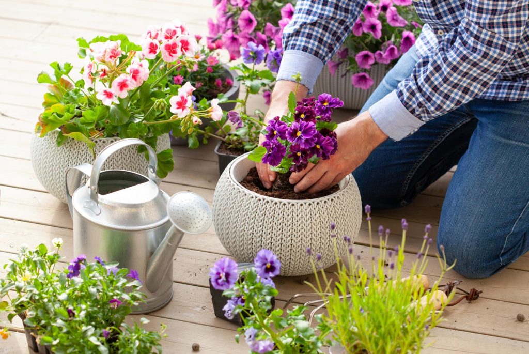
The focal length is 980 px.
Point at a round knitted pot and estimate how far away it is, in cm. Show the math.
Location: (283, 221)
Endpoints: (213, 212), (357, 233)
Size in pixels = √((357 − 213)² + (233 − 212)²) = 146 px
Actual size ≈ 27.9 cm
Distance from the camera = focal length × actual size ÷ size in pixels = 980 × 27.9 ÷ 146 = 187.3 cm
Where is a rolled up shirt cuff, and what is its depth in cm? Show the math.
Location: (394, 117)
Endpoints: (376, 103), (413, 133)
Size in pixels = √((413 − 376)² + (133 − 103)²) = 48 px
Actual size ≈ 9.3 cm
Distance from the camera = focal length × actual size ÷ size in pixels = 980 × 9.3 ÷ 48 = 189.9 cm
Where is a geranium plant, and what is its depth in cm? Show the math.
Location: (122, 90)
Endpoints: (36, 125), (195, 63)
Size in pixels = √((195 − 36)² + (125 − 63)²) = 171 px
Actual size ≈ 34.6 cm
Distance from the camera = focal length × actual size ÷ size in pixels = 980 × 34.6 ÷ 171 = 198.3 cm
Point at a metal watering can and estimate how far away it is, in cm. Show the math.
Location: (132, 221)
Endpoints: (83, 164), (172, 295)
Size in pixels = √((172 − 83)² + (295 − 164)²) = 158 px
Actual size ≈ 29.1 cm
Distance from the camera = focal length × actual size ÷ size in pixels = 980 × 29.1 ÷ 158 = 180.5 cm
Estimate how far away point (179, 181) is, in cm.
235.9
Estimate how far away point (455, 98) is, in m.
1.890
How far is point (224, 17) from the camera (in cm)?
260.7
